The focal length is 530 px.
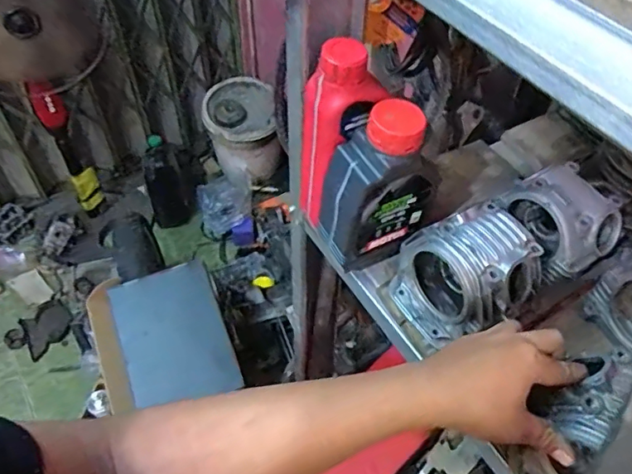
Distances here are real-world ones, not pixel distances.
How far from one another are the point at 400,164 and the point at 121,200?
1.771 metres

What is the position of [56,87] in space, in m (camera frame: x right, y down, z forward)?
(-0.721, -0.418, 1.529)

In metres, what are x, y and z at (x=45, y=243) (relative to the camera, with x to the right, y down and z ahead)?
(-0.920, 0.021, 1.870)

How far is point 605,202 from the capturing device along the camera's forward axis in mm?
566

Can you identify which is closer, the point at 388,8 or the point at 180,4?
the point at 388,8

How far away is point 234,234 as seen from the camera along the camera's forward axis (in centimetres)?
191.1

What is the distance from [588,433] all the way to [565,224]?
9.09 inches

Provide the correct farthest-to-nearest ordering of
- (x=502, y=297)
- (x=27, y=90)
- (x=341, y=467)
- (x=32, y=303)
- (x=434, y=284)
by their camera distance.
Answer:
(x=32, y=303) → (x=27, y=90) → (x=341, y=467) → (x=434, y=284) → (x=502, y=297)

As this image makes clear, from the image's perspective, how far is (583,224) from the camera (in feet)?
1.816

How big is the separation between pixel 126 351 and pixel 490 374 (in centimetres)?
102.7

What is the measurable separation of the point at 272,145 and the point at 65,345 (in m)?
0.938

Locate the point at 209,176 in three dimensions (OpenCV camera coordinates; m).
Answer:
(-0.435, -0.246, 2.198)

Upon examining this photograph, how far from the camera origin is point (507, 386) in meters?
0.383

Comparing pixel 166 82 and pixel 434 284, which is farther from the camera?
pixel 166 82

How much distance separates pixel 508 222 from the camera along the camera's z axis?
53.9cm

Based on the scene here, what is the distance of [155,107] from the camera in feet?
7.305

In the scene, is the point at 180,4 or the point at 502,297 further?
the point at 180,4

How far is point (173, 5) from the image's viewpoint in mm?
1782

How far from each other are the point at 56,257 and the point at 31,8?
829 mm

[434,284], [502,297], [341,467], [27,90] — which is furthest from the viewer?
[27,90]

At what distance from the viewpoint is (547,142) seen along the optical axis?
75.4 cm

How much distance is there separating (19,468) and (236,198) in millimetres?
1603

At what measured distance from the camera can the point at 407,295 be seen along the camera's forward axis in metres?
0.575
